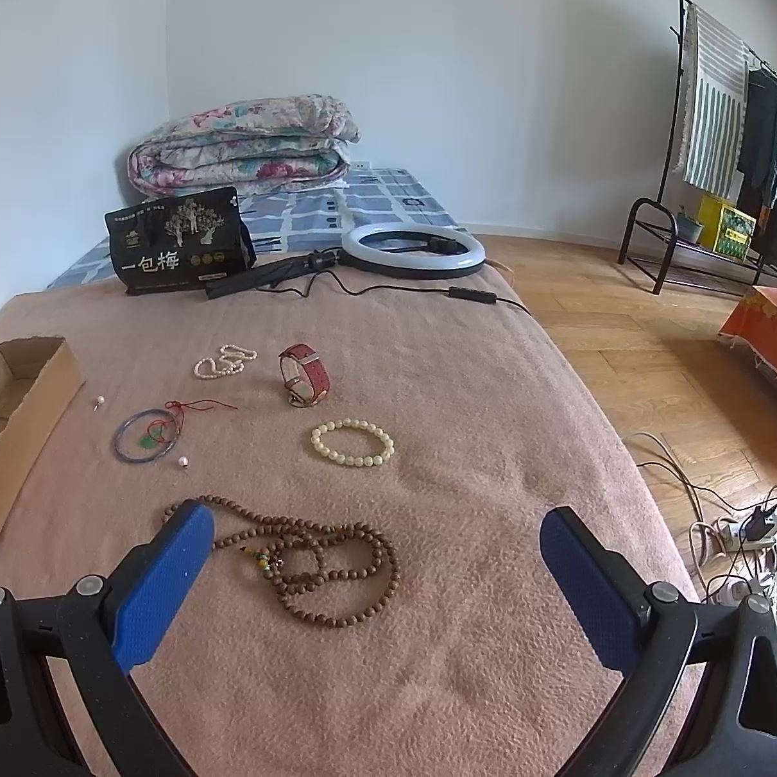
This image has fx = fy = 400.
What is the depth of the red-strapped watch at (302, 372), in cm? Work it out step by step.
Real span ≈ 6.1 cm
Edge pixels: (293, 344), (314, 405)
Span in pixels = sqrt((314 - 293)^2 + (405 - 344)^2) = 65 px
Distance = focal length * real span / span in pixels = 400 * 6.1 / 65 = 37.5 cm
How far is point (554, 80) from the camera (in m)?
1.24
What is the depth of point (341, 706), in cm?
18.0
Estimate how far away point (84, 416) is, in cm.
35.3
